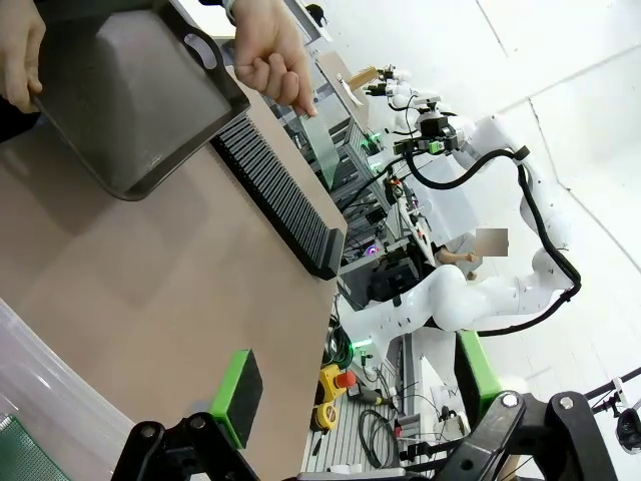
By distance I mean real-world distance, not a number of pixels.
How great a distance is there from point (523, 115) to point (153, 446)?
4474 millimetres

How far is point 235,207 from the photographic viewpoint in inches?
25.72

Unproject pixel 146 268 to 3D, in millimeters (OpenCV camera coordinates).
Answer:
(-217, 27, 420)

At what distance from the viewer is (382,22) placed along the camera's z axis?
323.6 centimetres

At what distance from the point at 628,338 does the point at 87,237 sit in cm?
343.1

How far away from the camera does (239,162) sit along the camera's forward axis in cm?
69.0

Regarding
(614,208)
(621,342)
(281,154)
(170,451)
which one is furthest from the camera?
(614,208)

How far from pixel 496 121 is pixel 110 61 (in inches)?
33.62

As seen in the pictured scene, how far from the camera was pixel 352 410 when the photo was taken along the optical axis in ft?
3.139

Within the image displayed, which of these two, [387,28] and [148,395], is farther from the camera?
[387,28]

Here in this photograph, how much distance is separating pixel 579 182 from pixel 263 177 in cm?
449.2

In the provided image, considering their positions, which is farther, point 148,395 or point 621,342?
point 621,342

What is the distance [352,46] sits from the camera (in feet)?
11.295

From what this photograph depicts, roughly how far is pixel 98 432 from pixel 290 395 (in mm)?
363

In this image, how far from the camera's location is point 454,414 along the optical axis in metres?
1.191

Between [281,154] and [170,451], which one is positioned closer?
[170,451]

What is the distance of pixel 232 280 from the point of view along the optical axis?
56.1 centimetres

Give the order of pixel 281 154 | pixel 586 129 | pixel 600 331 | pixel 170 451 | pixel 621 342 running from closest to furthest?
pixel 170 451
pixel 281 154
pixel 621 342
pixel 600 331
pixel 586 129

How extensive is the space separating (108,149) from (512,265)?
4.011 m

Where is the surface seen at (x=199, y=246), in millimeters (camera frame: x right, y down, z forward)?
(-181, 0, 527)

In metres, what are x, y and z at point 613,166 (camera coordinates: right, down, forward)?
(3.670, -0.991, 3.417)

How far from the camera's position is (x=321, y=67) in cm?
204.8

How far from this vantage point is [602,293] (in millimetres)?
2607
